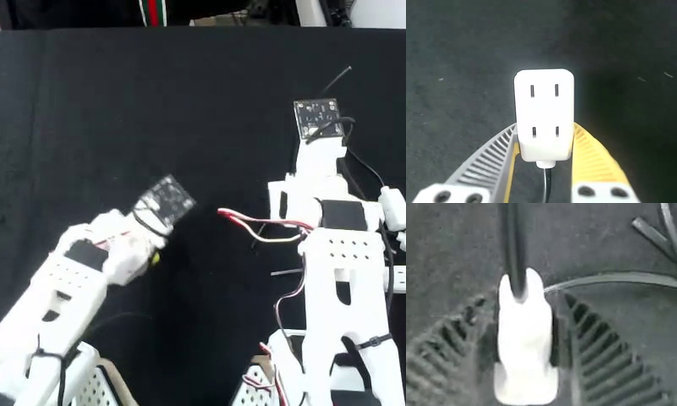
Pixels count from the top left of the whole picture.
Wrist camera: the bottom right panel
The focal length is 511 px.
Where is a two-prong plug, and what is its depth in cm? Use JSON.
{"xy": [526, 363], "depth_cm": 12.0}
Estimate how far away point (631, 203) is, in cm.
20.9
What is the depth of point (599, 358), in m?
0.102
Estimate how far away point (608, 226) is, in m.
0.208
